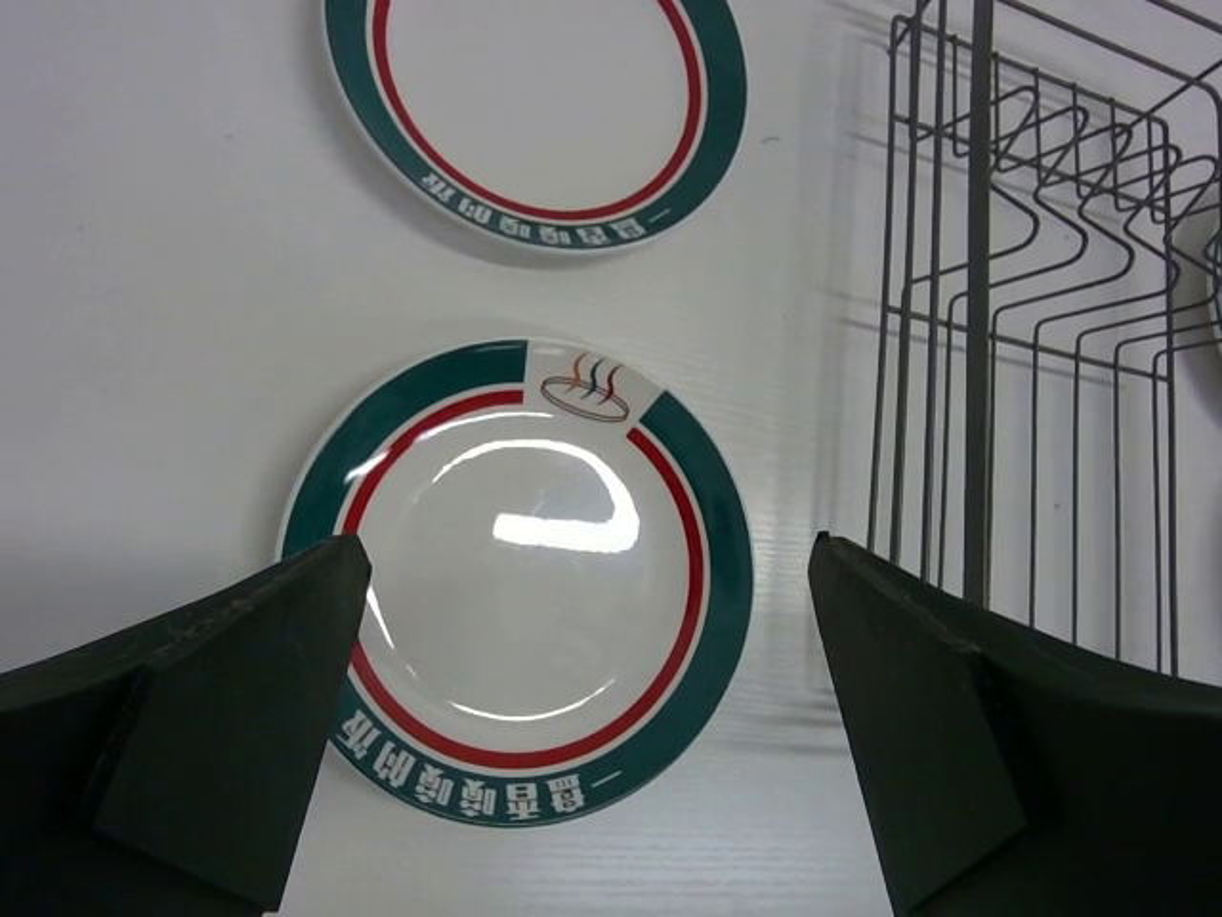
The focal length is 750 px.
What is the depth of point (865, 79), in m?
0.423
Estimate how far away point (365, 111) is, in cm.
31.8
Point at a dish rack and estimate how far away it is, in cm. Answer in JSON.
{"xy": [1051, 358], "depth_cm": 44.1}
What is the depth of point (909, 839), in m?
0.100
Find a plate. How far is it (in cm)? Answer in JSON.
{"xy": [545, 511], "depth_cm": 33.0}
